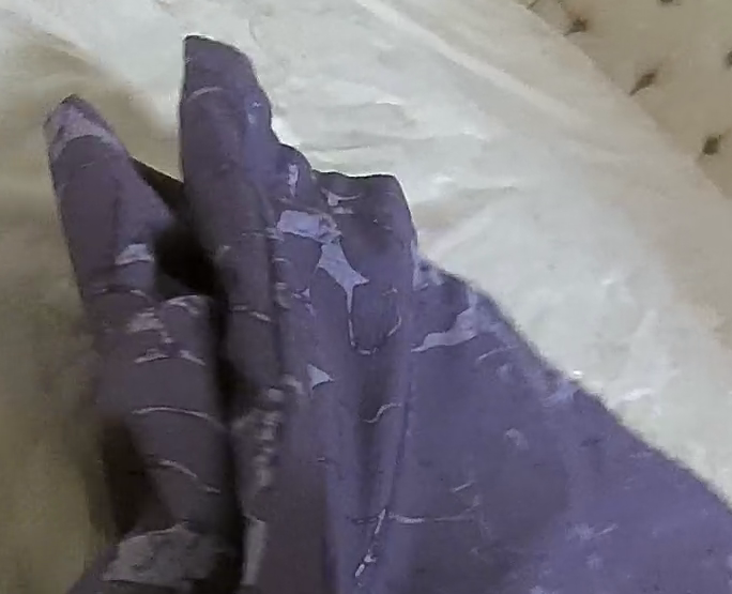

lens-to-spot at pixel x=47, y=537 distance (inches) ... 6.6
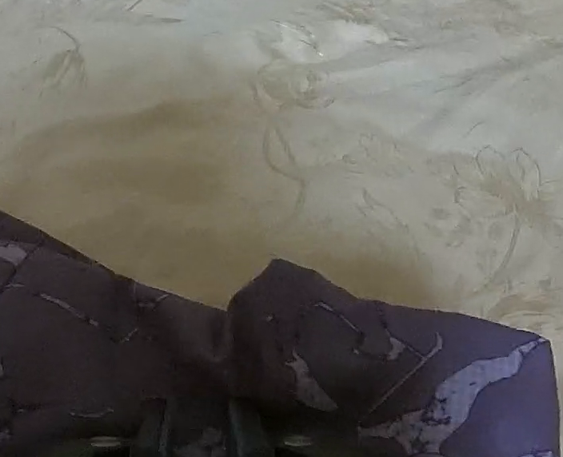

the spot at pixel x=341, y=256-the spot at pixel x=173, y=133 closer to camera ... spot at pixel x=341, y=256
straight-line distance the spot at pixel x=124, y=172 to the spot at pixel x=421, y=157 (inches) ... 4.8
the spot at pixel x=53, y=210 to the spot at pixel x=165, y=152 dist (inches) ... 2.0
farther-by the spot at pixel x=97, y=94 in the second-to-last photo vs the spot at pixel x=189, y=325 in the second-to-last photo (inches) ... 6.7
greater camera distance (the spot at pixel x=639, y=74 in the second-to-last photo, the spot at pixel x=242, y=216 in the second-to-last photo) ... spot at pixel x=639, y=74 in the second-to-last photo
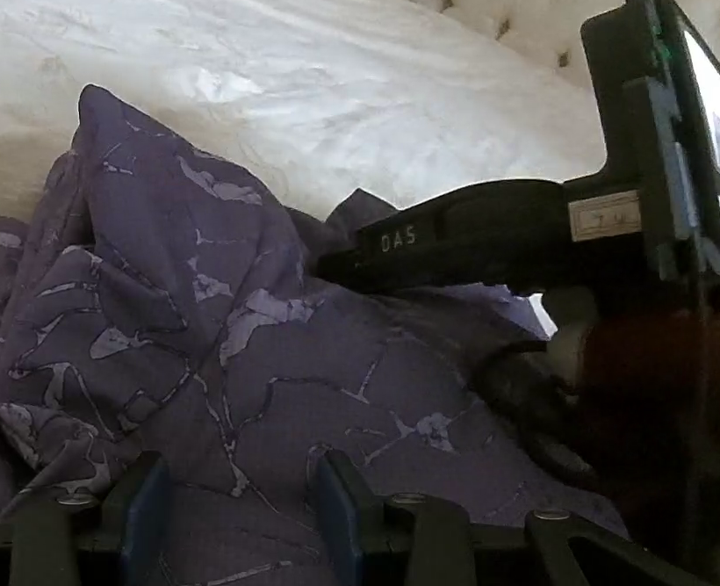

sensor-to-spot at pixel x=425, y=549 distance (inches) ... 3.4
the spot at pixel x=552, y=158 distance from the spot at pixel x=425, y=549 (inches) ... 34.4
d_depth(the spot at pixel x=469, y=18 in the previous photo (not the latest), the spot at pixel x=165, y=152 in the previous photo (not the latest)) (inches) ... 6.4
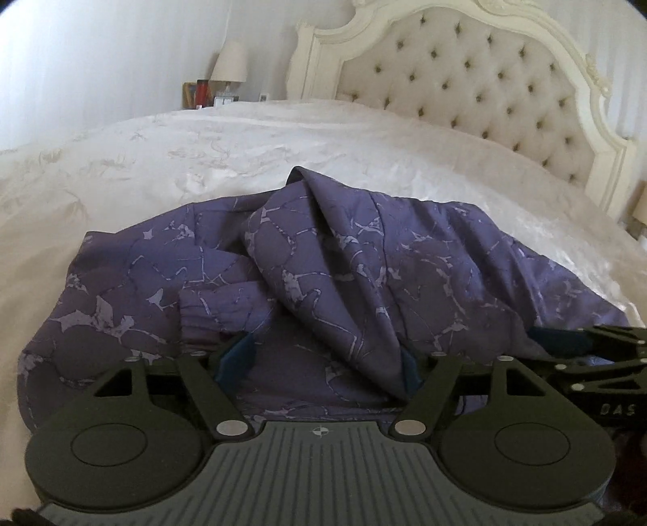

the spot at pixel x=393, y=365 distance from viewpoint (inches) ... 5.2
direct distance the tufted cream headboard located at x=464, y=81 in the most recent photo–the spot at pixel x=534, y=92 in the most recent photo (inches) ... 12.8
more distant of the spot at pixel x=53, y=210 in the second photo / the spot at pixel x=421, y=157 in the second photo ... spot at pixel x=421, y=157 in the second photo
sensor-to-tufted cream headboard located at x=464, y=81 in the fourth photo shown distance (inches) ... 38.8
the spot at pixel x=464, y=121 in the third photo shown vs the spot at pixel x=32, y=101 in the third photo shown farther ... spot at pixel x=464, y=121 in the third photo shown
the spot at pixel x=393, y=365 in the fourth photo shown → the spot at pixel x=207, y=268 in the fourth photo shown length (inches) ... 4.7
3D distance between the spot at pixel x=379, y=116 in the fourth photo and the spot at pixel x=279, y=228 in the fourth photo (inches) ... 40.2
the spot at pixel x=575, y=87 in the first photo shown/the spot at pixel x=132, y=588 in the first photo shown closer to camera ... spot at pixel x=132, y=588 in the first photo shown
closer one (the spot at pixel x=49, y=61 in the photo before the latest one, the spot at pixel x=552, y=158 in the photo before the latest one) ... spot at pixel x=49, y=61 in the photo before the latest one
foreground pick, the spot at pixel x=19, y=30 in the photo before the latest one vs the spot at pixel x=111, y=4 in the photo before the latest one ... spot at pixel x=19, y=30 in the photo before the latest one
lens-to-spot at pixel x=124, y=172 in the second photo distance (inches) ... 8.7
